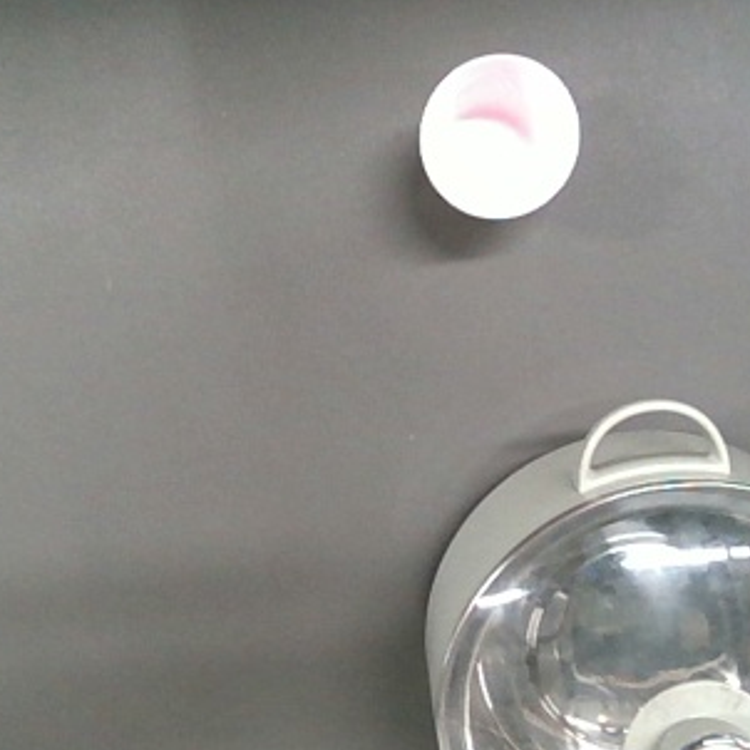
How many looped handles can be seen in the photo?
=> There is one looped handle.
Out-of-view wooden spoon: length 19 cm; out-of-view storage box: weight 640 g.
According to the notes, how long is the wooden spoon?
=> 19 cm
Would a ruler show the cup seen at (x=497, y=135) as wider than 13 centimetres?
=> no
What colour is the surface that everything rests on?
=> Dark grey
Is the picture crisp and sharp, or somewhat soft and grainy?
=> Somewhat soft and grainy
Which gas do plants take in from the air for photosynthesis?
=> Carbon dioxide
